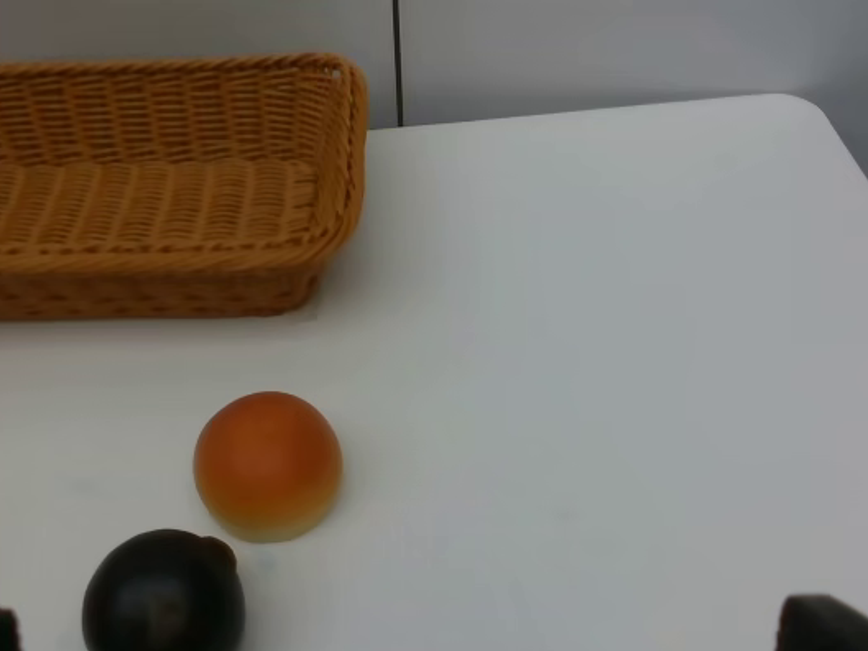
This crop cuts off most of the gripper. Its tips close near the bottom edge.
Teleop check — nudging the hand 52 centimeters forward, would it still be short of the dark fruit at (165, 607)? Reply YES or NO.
NO

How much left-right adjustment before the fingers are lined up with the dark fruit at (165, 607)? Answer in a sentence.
I'd say 7.3 centimeters left.

